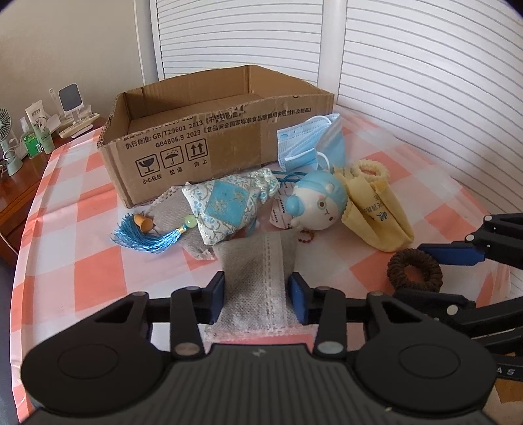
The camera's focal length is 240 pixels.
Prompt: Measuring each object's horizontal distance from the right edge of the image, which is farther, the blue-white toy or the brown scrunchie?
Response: The blue-white toy.

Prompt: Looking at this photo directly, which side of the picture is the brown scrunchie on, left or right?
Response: Right.

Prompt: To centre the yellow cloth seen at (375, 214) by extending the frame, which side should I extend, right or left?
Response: Right.

